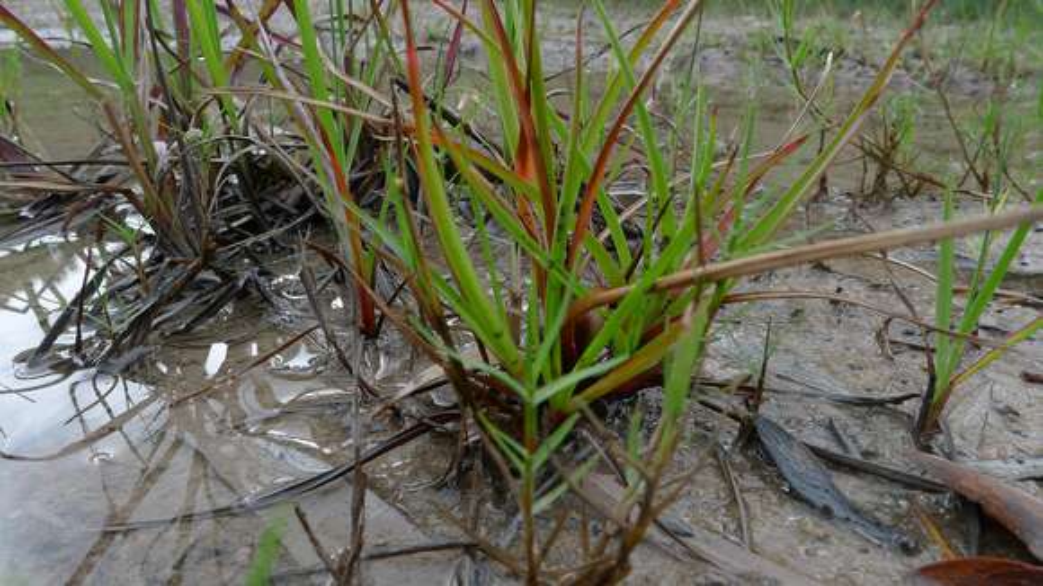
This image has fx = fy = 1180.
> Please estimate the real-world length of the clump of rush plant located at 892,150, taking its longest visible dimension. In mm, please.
90 mm.
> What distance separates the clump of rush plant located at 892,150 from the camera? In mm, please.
The camera is 987 mm from the clump of rush plant located at 892,150.
